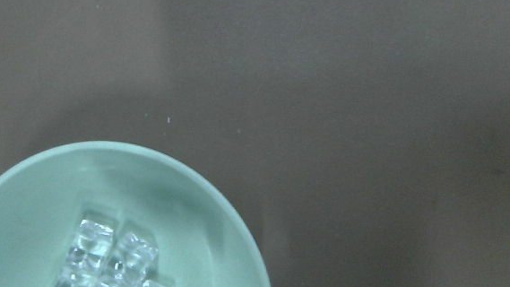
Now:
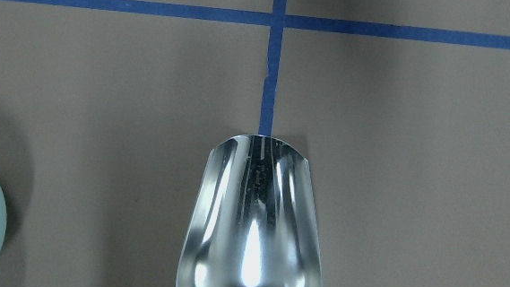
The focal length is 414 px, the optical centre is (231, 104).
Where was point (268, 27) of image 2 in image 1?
out of view
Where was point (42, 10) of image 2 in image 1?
out of view
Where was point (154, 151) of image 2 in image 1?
[455, 118]
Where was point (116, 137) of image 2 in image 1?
[386, 108]
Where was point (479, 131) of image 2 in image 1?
out of view
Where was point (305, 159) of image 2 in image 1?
out of view
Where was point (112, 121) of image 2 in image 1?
[375, 84]
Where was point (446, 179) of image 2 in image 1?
out of view
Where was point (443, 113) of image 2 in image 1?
out of view
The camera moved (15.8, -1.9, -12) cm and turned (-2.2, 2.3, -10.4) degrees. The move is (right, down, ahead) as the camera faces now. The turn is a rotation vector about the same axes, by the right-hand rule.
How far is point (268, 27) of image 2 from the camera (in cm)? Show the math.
Same point in image 1: out of view, so can't triangulate
Depth by eye: about 32.3 cm
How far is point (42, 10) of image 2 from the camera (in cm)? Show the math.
Same point in image 1: out of view, so can't triangulate
Depth by eye: about 33.3 cm
